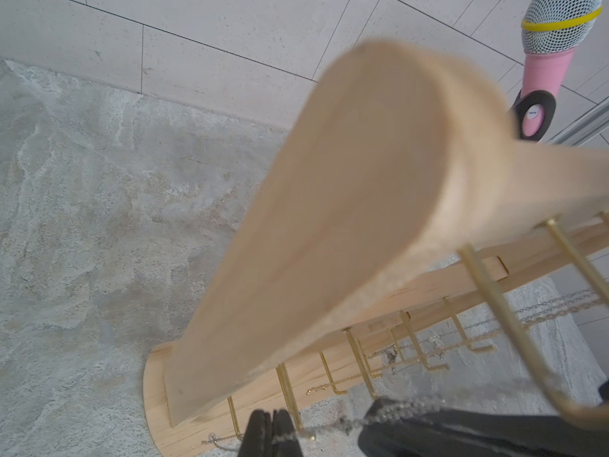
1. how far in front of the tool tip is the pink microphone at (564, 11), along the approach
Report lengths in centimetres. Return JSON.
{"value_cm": 23.5}
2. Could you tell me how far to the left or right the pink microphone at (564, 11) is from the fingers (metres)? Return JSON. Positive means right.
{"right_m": 0.233}
